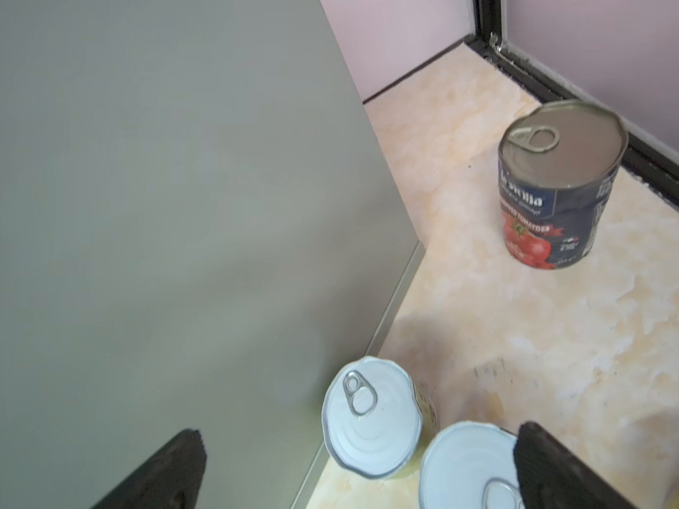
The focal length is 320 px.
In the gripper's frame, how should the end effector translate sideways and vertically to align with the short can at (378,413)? Right 1.7 cm / down 10.6 cm
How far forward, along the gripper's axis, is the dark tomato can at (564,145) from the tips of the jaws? 16.3 cm
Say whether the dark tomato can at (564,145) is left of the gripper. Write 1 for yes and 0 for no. 0
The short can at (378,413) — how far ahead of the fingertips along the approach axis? 9.5 cm
